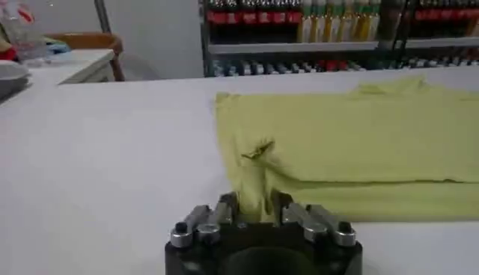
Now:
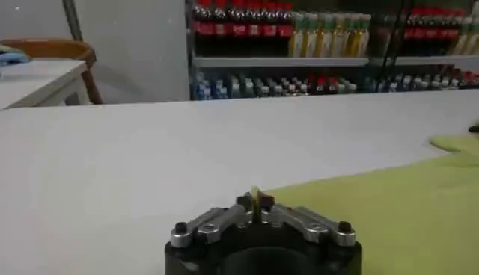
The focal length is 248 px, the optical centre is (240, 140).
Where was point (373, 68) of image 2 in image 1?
[382, 51]
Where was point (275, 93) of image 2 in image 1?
hidden
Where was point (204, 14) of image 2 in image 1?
[217, 4]
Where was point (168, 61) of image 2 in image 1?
[187, 50]
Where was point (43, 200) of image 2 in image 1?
[90, 136]
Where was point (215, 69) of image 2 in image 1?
[228, 55]
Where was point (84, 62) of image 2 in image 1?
[112, 50]
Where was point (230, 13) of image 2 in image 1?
[241, 2]
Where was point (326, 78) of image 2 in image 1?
[336, 62]
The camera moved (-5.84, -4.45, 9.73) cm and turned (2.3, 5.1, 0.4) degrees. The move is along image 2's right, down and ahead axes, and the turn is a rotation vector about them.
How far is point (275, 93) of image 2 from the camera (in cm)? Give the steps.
Same point in image 1: hidden, so can't triangulate
Depth ≈ 125.4 cm
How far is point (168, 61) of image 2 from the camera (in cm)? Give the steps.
Same point in image 1: (187, 50)
Lens distortion: small
Corrected for the turn = (187, 50) rotated by (-2.3, -5.1, -0.4) degrees = (164, 60)
Disparity in x = 164 - 168 = -4 px, too small to triangulate
Depth ≈ 160.4 cm
